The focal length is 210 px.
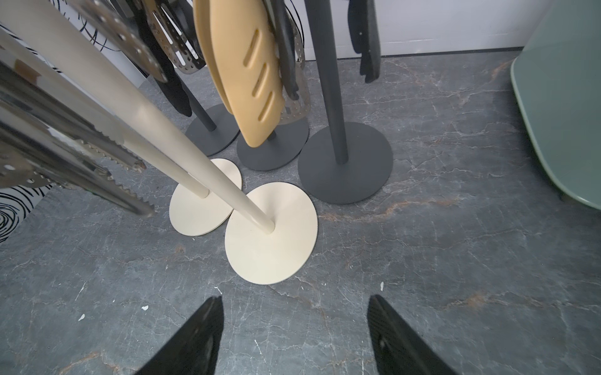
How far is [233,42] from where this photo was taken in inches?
3.96

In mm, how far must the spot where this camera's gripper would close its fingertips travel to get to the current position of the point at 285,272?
178

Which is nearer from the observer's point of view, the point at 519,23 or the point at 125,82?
the point at 125,82

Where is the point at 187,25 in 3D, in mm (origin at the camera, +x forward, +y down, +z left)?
(169, -121, 86)

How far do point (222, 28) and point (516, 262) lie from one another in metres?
0.313

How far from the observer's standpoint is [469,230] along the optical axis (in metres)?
0.234

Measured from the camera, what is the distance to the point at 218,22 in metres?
0.094

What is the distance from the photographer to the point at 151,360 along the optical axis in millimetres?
62

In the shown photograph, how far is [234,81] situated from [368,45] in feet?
0.232

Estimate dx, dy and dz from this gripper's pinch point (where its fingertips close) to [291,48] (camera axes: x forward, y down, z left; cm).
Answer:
(1.5, -11.8, 0.2)

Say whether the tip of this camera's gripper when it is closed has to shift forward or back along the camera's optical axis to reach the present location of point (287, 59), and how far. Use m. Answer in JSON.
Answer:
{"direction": "forward", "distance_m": 0.017}

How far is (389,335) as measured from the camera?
0.074 metres

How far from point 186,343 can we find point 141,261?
0.351 meters

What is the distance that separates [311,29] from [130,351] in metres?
0.408

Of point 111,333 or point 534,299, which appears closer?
point 534,299

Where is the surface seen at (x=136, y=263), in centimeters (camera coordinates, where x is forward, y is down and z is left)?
(33.9, 11.6, 25.4)

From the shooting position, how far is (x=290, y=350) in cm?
22.9

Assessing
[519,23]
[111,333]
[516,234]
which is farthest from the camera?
[519,23]

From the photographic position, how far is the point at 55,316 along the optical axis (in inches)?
13.21

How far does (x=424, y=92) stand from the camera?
34.0cm

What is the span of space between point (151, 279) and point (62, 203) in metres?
0.364

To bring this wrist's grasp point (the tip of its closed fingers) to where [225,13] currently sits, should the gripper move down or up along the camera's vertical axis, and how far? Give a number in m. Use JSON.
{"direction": "up", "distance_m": 0.123}

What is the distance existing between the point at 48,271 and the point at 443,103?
29.02 inches

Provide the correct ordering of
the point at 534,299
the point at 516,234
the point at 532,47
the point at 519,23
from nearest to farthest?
the point at 534,299, the point at 516,234, the point at 532,47, the point at 519,23

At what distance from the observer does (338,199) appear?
292 mm

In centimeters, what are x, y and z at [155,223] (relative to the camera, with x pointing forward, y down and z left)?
(36.9, 6.1, 24.3)

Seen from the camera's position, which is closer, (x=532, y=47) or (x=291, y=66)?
(x=291, y=66)
